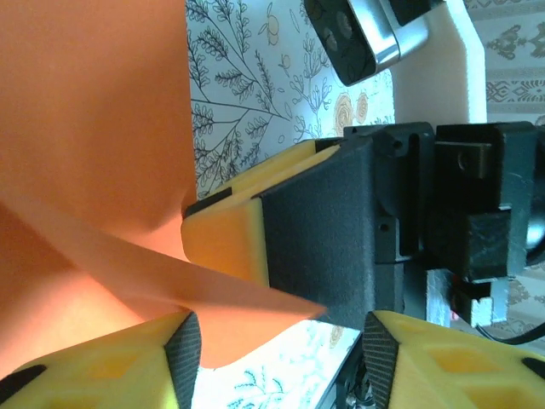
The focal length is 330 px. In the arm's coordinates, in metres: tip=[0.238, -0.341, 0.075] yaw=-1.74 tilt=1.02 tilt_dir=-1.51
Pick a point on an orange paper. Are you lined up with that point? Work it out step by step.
Orange paper: pixel (97, 166)
Going straight down, the gripper lands at: (223, 305)
Error right in the picture ≈ -0.013 m
Error up in the picture ≈ 0.043 m
Picture right, in the arm's axes = (cos(yaw), sin(yaw)) = (cos(-1.74), sin(-1.74)) = (-0.168, -0.986)
Picture up, in the arm's axes = (-sin(yaw), cos(yaw)) = (0.986, -0.168)
Move = error right · picture right + error up · picture up = -0.013 · (-0.168, -0.986) + 0.043 · (0.986, -0.168) = (0.045, 0.006) m
New position = tip + move = (0.238, -0.341) + (0.045, 0.006) = (0.283, -0.335) m
Distance to move = √(0.045² + 0.006²) = 0.045 m
Lined up (within 0.02 m)? 0.045 ≥ 0.02, so no
